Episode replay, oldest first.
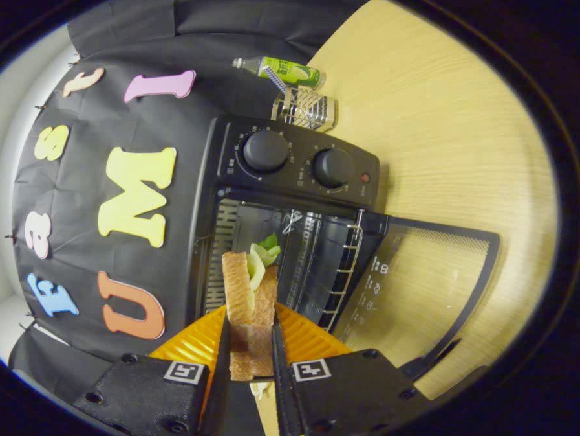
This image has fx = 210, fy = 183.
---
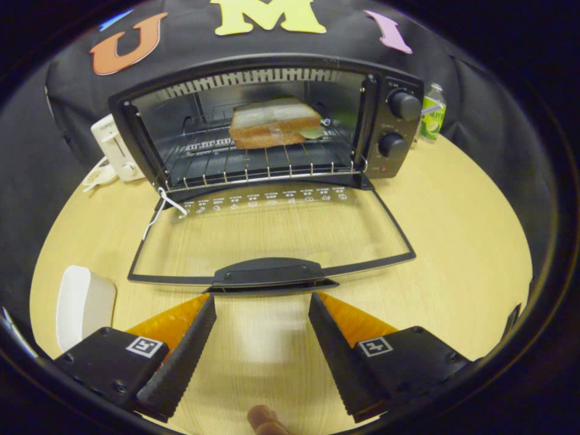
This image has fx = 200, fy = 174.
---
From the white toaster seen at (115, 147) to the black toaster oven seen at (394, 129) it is 17.0in.
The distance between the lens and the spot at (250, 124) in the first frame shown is 5.7in.
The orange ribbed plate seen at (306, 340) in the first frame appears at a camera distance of 3.5in.
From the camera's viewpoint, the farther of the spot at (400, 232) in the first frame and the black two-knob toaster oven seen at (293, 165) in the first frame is the spot at (400, 232) in the first frame.
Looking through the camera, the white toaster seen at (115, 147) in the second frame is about 8.7in away.
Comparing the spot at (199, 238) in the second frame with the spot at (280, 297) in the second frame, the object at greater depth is the spot at (199, 238) in the second frame.
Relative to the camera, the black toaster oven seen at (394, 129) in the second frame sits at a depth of 7.3in.
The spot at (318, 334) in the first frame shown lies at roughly 3.7in from the camera.
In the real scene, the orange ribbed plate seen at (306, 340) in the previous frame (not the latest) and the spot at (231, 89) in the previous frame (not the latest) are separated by 33.8in, point to point.
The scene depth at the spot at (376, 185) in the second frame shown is 10.9in.
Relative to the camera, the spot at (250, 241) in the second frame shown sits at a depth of 8.1in.
